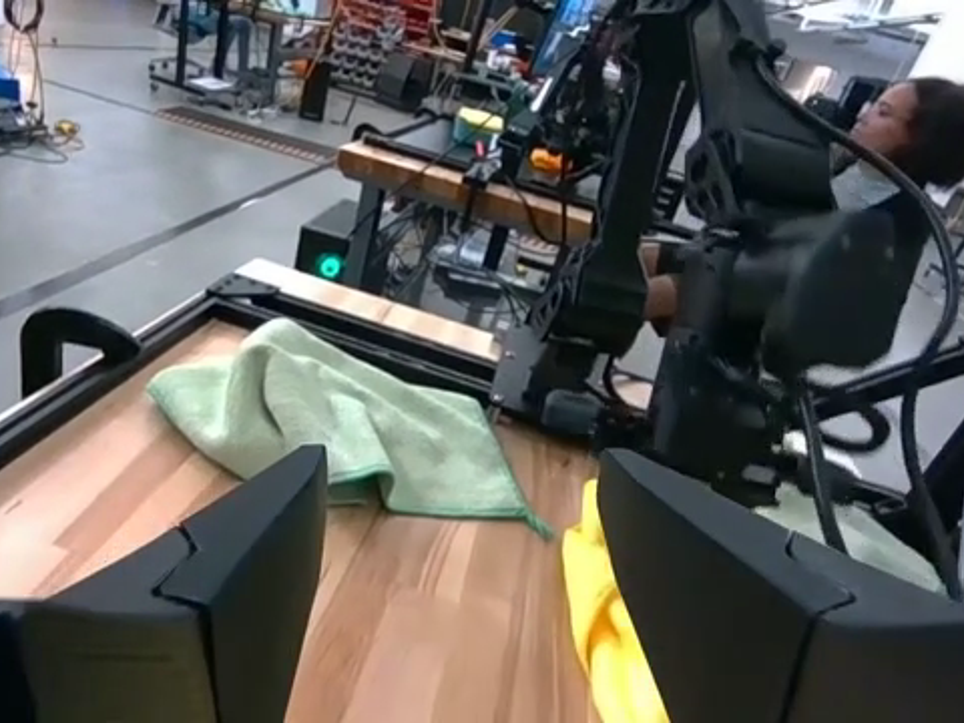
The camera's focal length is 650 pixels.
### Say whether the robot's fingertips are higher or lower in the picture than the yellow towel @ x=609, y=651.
higher

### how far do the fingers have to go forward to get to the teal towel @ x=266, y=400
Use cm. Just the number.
35.8

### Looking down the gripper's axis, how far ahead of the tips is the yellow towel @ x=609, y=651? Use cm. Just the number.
21.7

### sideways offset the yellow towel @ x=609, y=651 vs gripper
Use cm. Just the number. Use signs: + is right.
+10.7

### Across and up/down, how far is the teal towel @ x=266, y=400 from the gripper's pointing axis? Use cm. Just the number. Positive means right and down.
[-12.5, +13.7]

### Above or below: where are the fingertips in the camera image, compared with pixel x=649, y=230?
below

